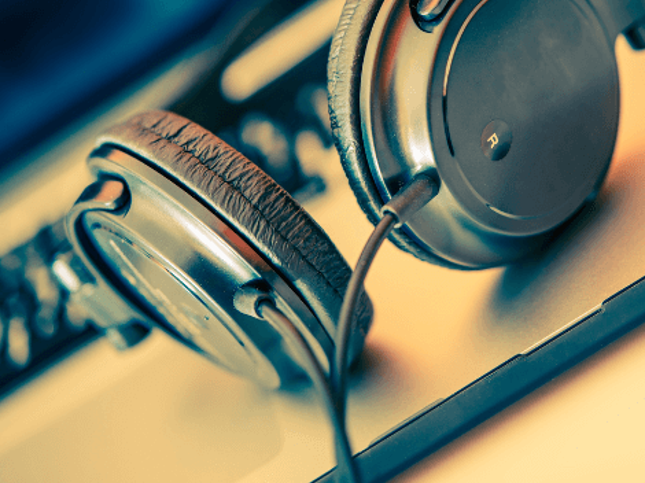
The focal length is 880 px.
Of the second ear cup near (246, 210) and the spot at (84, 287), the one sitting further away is the spot at (84, 287).
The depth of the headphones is 19cm.
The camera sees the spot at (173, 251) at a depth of 20cm.
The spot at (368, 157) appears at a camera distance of 19cm.
